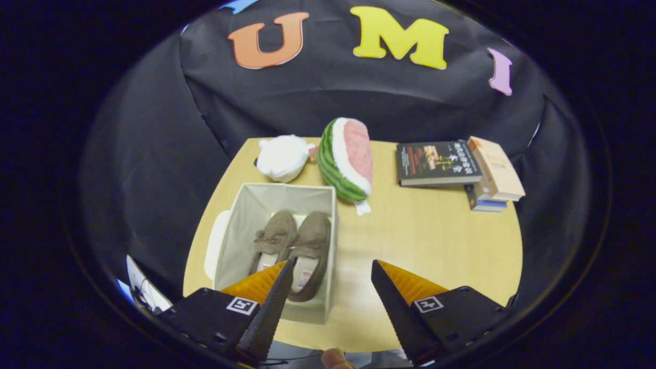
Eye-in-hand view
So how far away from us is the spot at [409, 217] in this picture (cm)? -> 41.7
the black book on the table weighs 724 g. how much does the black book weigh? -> the black book weighs 724 g.
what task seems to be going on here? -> putting shoes in a box, or taking them out
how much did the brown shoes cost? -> i can't tell what the shoes cost from a photo.
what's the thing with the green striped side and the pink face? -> it's a plush toy that looks like a slice of watermelon.
